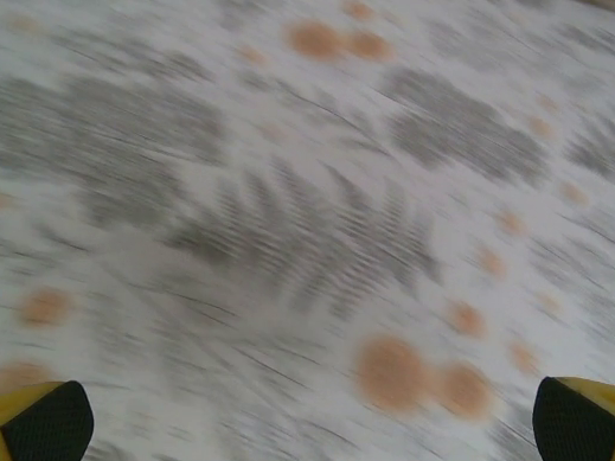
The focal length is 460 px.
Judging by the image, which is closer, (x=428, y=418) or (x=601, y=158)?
(x=428, y=418)

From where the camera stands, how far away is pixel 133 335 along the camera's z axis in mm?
222

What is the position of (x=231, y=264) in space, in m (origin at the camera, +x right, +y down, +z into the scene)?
(-0.041, 0.019, 0.249)

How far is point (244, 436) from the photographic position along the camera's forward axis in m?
0.213

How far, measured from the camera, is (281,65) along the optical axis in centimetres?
32.3

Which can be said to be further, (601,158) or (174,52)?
(601,158)

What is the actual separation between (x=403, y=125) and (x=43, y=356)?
0.255 meters

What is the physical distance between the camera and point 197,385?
218mm

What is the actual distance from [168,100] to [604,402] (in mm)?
277

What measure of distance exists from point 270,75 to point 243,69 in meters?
0.019

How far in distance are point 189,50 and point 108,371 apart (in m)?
0.213

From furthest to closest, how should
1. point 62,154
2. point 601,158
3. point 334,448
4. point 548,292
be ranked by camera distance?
point 601,158 > point 548,292 > point 62,154 > point 334,448

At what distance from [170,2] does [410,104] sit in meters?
0.187

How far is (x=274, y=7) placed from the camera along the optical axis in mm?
348

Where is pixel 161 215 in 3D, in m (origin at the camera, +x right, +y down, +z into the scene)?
(-0.081, -0.009, 0.254)

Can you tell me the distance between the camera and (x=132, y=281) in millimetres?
234

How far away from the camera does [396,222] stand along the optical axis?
0.928ft

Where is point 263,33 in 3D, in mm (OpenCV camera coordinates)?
(-32, -142, 333)

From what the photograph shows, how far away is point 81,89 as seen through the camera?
11.04 inches

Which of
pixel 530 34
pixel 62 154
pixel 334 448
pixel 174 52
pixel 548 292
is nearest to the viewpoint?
pixel 334 448

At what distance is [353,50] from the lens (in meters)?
0.344

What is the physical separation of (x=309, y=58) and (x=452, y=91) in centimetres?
10.9

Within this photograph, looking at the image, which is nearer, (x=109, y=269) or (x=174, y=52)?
(x=109, y=269)
